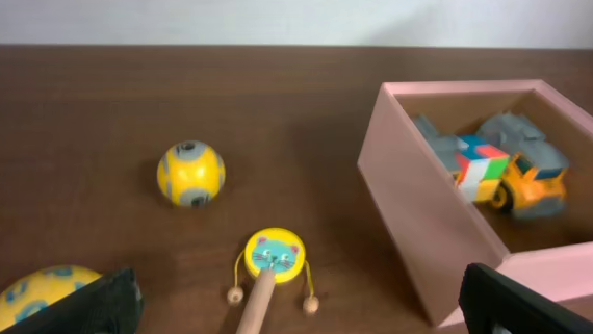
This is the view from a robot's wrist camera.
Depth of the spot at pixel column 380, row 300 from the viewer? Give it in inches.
Around 10.5 inches.
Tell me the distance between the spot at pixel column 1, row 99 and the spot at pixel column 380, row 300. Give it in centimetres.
About 47.9 centimetres.
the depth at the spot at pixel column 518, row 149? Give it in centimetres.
The depth is 32.1 centimetres.
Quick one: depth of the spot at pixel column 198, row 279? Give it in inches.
Somewhere near 10.5 inches.
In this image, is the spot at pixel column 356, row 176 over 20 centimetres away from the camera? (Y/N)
Y
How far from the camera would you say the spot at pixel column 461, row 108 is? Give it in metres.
It's roughly 0.340 metres from the lens.
